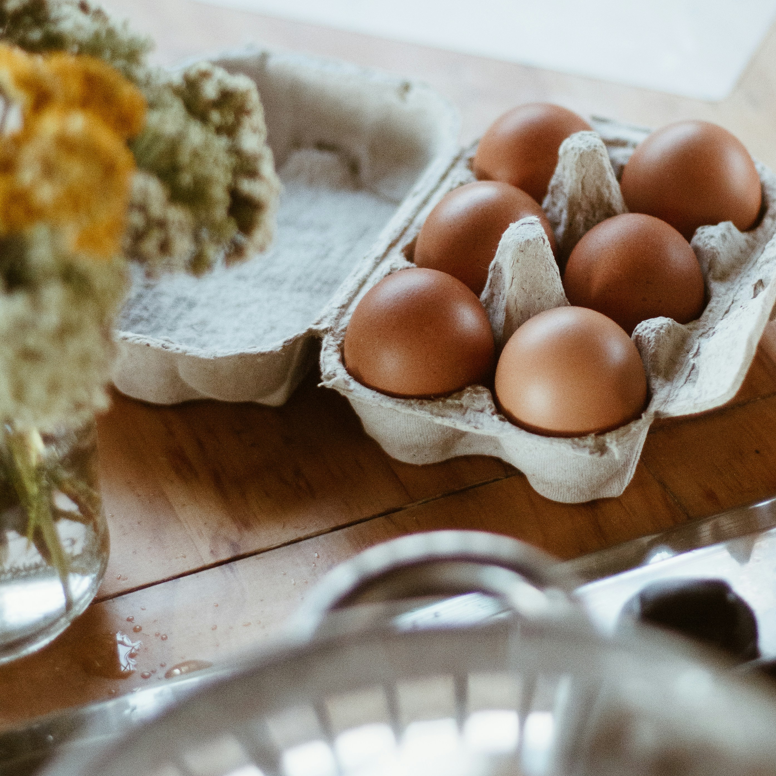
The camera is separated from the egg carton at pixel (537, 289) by fifty-nine centimetres.
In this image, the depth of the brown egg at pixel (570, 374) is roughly fifty-six centimetres.
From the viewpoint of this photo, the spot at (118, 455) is sixty-two centimetres away.
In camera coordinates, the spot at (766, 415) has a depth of sixty-two centimetres.
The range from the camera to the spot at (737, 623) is forty-eight centimetres.
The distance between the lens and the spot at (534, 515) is fifty-nine centimetres.
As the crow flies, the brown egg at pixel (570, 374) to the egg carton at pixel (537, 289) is four centimetres.
